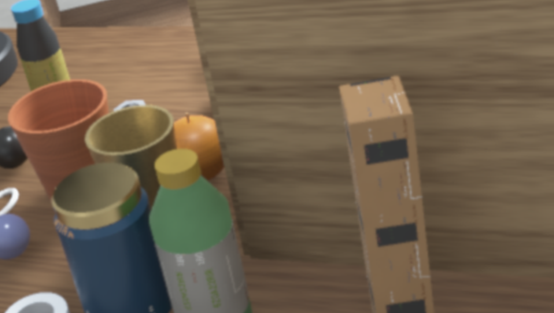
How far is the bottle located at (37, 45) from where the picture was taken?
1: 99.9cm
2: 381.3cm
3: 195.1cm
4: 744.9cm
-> 1
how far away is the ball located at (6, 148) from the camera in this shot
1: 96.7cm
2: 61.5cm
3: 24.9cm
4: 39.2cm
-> 1
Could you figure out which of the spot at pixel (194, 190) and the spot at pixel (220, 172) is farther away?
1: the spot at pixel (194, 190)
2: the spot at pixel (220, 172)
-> 2
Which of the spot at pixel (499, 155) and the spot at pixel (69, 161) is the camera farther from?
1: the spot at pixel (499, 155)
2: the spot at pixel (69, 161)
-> 2
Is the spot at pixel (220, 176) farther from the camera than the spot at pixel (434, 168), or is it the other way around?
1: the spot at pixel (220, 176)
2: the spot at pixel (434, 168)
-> 1
